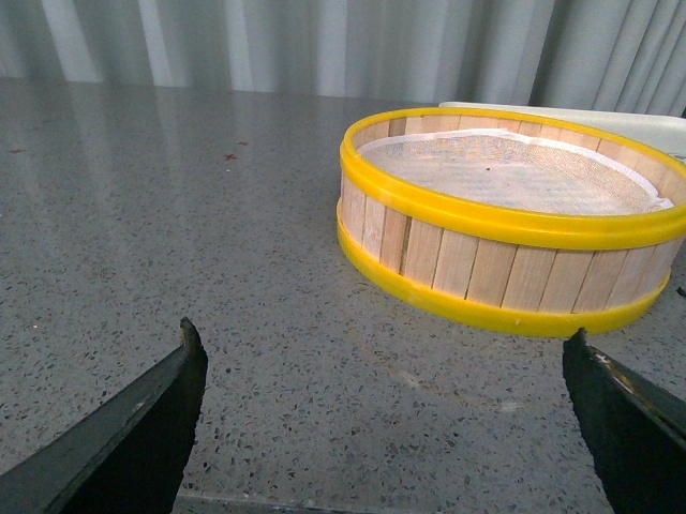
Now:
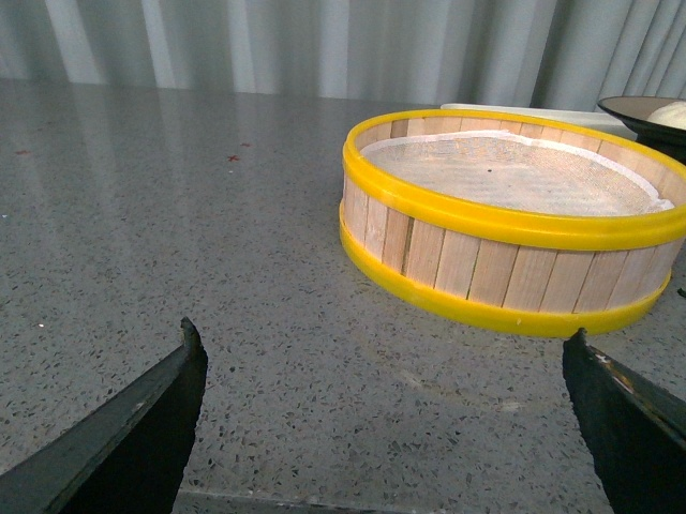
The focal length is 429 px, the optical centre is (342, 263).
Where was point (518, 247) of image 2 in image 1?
[516, 247]
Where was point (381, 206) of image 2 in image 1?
[378, 205]
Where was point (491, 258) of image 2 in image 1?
[489, 257]
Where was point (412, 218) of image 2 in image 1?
[409, 218]
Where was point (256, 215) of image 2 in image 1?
[253, 214]
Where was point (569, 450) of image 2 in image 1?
[568, 451]
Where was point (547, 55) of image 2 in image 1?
[545, 53]
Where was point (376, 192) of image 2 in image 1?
[374, 191]
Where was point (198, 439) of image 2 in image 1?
[195, 441]
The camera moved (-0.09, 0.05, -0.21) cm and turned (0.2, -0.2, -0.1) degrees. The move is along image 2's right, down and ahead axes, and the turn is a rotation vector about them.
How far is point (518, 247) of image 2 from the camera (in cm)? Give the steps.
Same point in image 1: (516, 247)
Lens distortion: small
Corrected for the turn = (516, 247) rotated by (-0.2, 0.2, 0.1) degrees = (518, 249)
Disparity in y = 249 - 247 = 2 px, too small to triangulate
Estimated depth ≈ 20.1 cm
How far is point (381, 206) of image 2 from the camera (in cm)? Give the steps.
Same point in image 1: (378, 205)
Lens distortion: small
Corrected for the turn = (378, 205) rotated by (-0.2, 0.2, 0.1) degrees = (380, 207)
Disparity in x = 380 - 381 = -1 px, too small to triangulate
Estimated depth ≈ 23.4 cm
